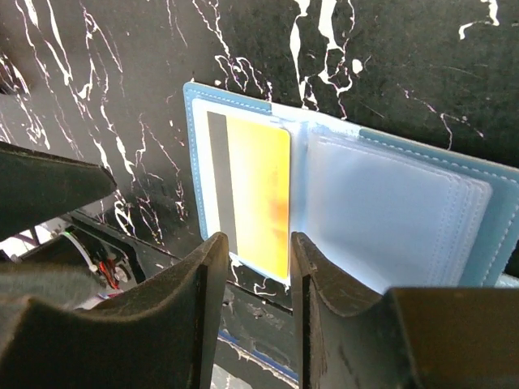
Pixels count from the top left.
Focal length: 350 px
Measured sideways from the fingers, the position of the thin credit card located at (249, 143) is 3 mm to the left.
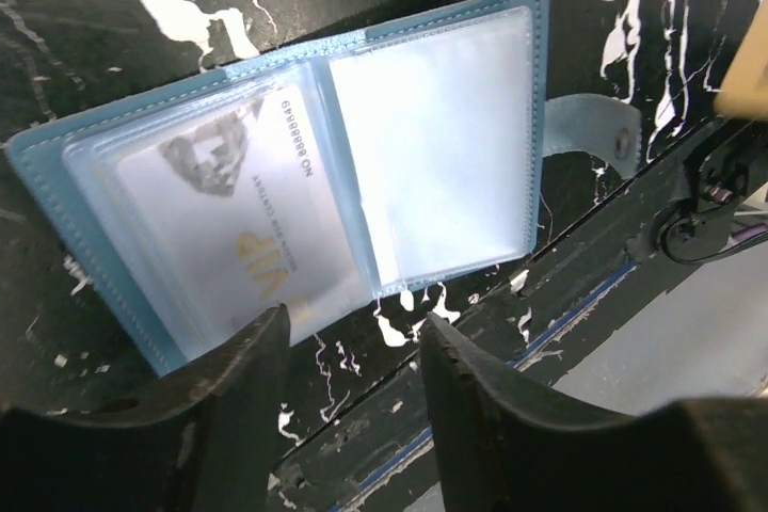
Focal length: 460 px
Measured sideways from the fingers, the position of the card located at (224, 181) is 36 mm to the left.
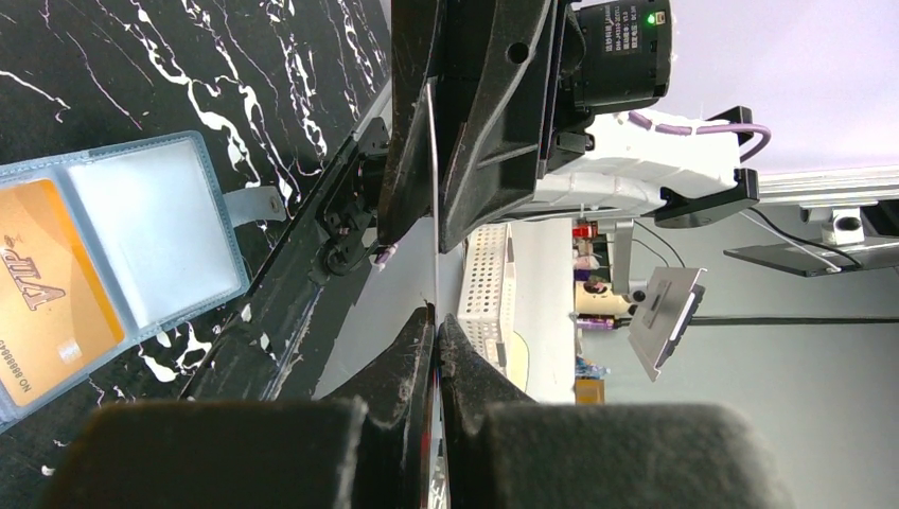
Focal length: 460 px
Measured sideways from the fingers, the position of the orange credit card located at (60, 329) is 170 mm to the left.
